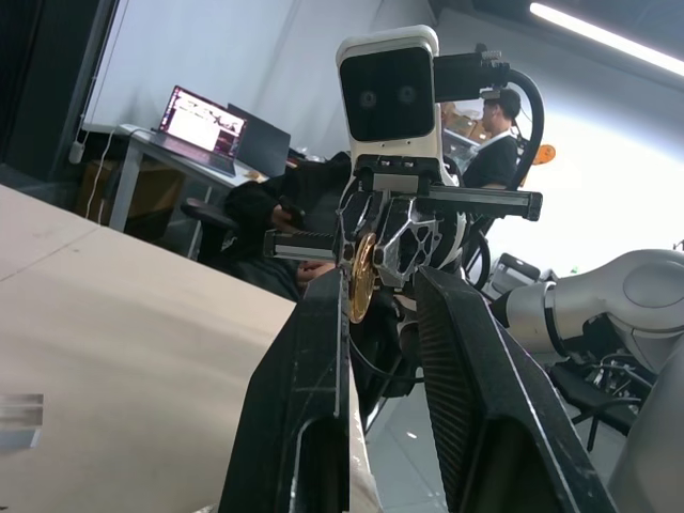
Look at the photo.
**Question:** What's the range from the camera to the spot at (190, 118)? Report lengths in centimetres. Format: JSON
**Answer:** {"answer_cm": 161.6}

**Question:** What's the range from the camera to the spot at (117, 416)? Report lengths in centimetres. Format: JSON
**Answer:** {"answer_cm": 30.8}

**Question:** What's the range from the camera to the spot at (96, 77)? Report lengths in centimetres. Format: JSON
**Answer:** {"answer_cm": 137.9}

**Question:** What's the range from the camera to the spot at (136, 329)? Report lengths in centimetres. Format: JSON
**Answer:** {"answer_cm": 41.7}

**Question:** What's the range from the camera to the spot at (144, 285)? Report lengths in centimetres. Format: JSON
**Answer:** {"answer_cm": 50.3}

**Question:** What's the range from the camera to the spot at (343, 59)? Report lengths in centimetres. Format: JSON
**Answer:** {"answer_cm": 17.8}

